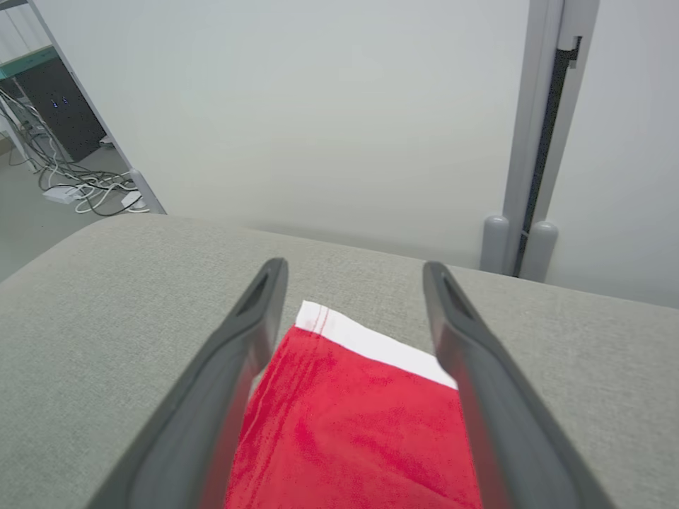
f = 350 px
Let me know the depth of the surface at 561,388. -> ~8.7 in
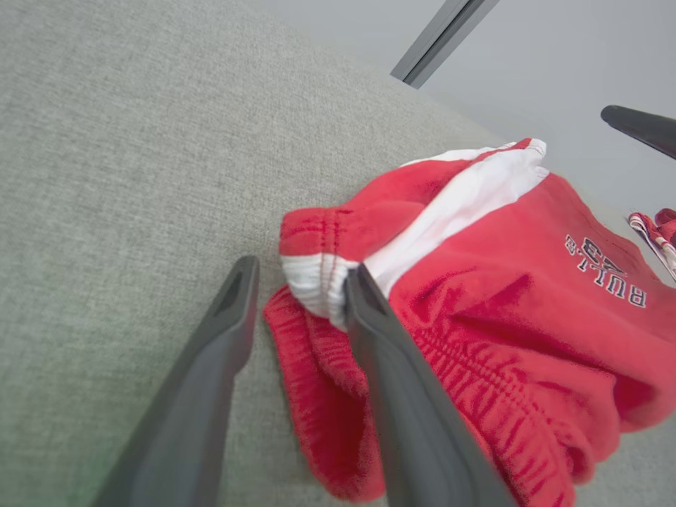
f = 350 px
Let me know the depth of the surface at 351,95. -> ~8.9 in
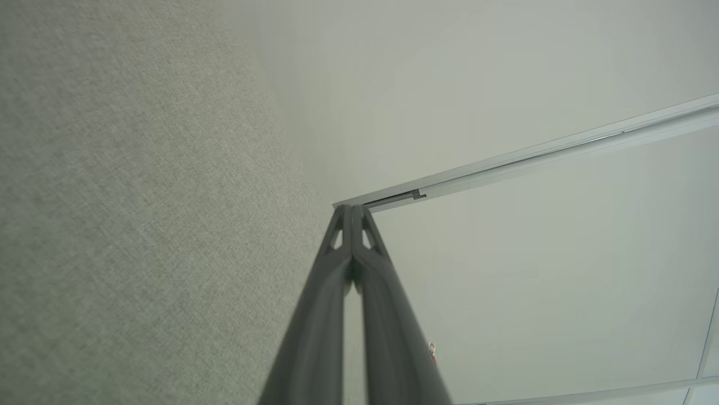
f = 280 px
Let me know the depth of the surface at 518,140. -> ~25.5 in
